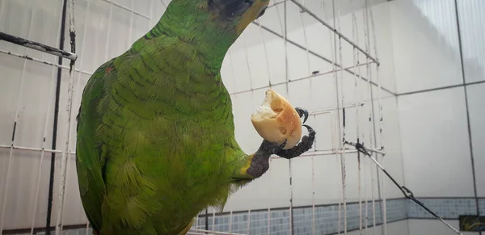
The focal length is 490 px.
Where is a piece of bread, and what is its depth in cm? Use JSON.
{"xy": [277, 120], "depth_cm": 32.2}
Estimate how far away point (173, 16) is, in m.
0.352
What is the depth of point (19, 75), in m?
0.435
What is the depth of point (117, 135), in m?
0.334
